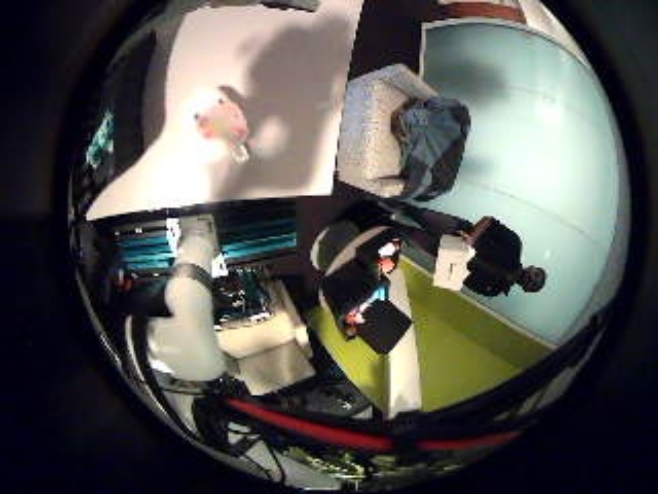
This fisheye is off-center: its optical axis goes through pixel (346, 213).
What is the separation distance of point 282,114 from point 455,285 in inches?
41.51

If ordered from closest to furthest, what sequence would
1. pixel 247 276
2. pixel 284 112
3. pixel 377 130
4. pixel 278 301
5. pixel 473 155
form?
pixel 284 112 → pixel 247 276 → pixel 377 130 → pixel 278 301 → pixel 473 155

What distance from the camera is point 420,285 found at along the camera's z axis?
1763mm

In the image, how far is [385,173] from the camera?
1051 mm

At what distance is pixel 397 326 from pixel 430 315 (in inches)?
46.62

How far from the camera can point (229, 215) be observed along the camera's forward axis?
33.0 centimetres

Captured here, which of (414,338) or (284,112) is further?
(414,338)

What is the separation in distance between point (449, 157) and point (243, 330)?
6.232 ft

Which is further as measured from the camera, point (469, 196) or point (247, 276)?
point (469, 196)

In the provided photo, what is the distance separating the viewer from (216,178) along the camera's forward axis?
25.4 centimetres

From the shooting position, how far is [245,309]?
505 millimetres

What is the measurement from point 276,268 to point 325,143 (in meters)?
1.290

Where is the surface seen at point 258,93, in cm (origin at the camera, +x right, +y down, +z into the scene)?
(-19.2, -24.1, 24.3)

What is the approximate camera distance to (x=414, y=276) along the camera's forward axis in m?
1.848

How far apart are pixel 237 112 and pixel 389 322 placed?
45.88 inches

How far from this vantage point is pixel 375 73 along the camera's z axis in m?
0.752

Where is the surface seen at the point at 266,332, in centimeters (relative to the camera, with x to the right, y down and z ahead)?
(-61.2, 91.0, 84.2)

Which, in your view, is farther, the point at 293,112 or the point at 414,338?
the point at 414,338

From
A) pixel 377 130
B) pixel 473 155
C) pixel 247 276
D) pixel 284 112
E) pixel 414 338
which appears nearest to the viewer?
pixel 284 112

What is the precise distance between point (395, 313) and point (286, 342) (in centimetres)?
103.7

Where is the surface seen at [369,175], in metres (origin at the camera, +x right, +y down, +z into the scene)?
(0.125, -0.207, 0.965)

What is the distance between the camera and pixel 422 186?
1.035m

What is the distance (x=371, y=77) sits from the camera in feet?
2.564
